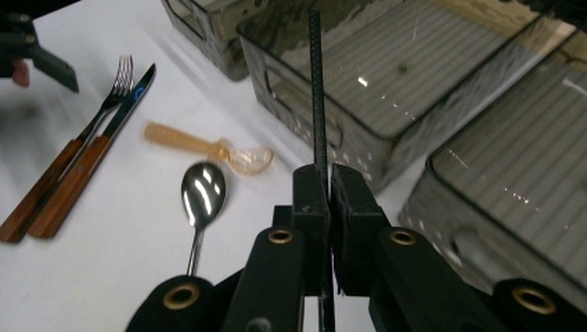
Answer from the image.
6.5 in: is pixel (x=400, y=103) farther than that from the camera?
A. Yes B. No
A.
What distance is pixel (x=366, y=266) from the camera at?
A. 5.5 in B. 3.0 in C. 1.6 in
B.
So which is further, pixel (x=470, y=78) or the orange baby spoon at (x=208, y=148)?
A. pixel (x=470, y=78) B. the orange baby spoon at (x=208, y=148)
B.
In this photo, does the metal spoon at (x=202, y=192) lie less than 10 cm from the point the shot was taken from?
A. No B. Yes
A.
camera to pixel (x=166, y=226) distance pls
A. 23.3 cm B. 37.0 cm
A.
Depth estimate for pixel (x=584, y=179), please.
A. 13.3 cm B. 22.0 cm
B.
